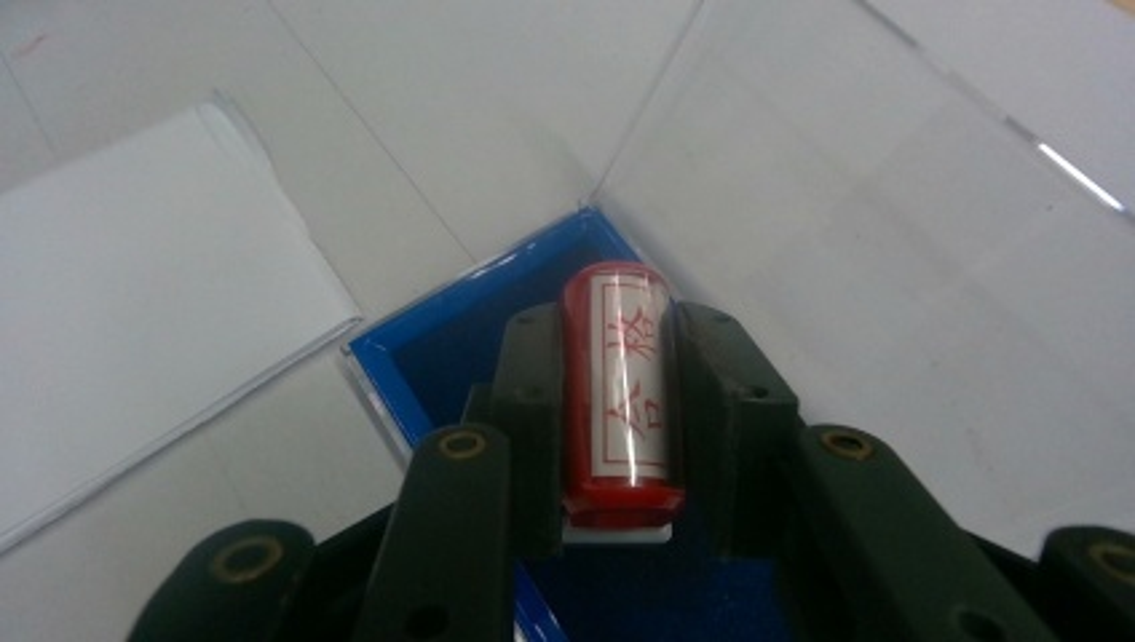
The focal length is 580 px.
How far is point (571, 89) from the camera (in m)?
0.22
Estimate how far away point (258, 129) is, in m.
0.20
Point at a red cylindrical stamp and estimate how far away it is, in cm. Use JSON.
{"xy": [625, 493], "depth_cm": 8.4}
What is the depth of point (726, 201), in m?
0.20
